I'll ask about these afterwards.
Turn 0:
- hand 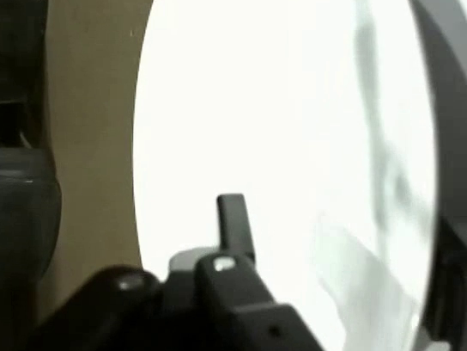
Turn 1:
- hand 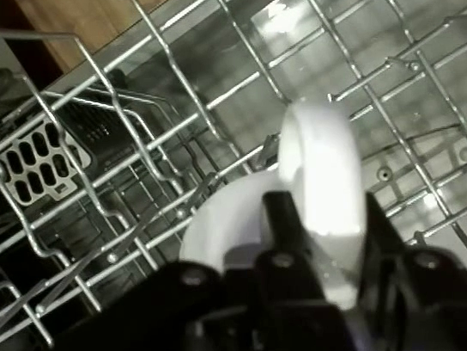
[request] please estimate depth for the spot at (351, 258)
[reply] About 15.3 centimetres
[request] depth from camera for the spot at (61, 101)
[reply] About 37.2 centimetres
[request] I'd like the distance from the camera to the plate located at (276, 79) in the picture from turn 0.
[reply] About 22.5 centimetres
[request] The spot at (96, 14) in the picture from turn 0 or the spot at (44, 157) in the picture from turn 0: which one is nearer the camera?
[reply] The spot at (96, 14) in the picture from turn 0
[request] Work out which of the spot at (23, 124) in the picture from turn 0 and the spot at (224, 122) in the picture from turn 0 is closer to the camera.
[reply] The spot at (224, 122) in the picture from turn 0
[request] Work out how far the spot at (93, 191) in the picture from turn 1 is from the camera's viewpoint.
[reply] About 36.2 centimetres
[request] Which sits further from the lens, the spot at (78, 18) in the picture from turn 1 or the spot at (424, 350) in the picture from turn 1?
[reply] The spot at (78, 18) in the picture from turn 1
